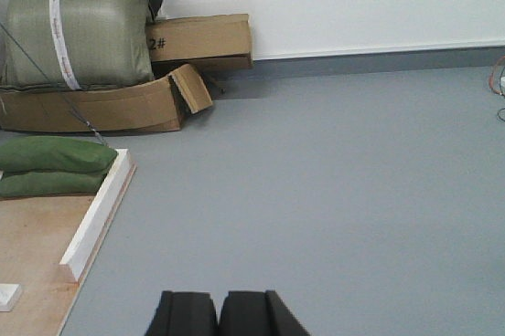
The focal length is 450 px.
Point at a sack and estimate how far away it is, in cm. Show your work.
Location: (83, 43)
Edges: (5, 44), (145, 44)
Apparent size = 145 - 5 = 140 px
True size ≈ 58.7 cm
Depth = focal length * true size / apparent size = 450 * 58.7 / 140 = 188.7 cm
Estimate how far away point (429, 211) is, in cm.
150.8
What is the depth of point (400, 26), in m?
2.295
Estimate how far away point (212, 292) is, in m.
1.255
